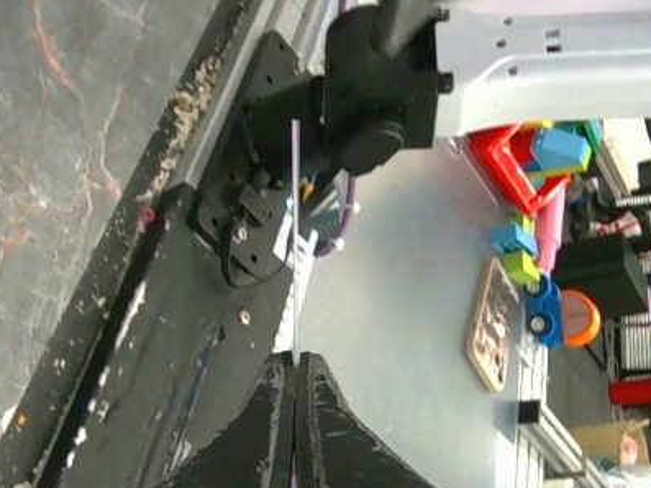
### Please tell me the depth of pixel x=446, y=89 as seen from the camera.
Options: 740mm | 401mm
401mm

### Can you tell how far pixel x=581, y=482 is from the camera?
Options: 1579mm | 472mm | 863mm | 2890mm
863mm

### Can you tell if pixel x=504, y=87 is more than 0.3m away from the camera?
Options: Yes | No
Yes

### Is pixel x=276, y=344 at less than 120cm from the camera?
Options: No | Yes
Yes

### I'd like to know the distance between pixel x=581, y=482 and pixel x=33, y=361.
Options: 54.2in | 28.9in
28.9in

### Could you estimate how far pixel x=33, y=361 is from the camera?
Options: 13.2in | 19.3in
13.2in

